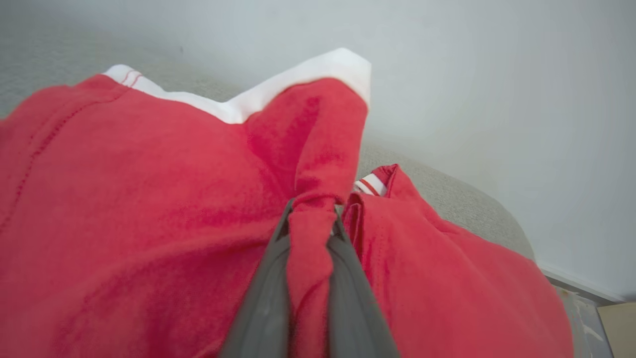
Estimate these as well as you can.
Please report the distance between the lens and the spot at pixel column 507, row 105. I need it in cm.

Seen from the camera, the spot at pixel column 507, row 105 lies at a depth of 33.5 centimetres.

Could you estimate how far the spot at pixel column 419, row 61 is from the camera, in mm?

The spot at pixel column 419, row 61 sits 321 millimetres from the camera.

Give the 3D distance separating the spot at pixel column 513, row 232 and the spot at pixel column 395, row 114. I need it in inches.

From the spot at pixel column 513, row 232 to the spot at pixel column 395, row 114 it is 9.1 inches.

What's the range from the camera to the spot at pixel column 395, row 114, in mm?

The range from the camera to the spot at pixel column 395, row 114 is 386 millimetres.

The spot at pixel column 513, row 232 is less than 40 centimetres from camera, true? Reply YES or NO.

YES

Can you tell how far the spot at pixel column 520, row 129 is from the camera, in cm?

From the viewpoint of this photo, the spot at pixel column 520, row 129 is 35.5 centimetres away.

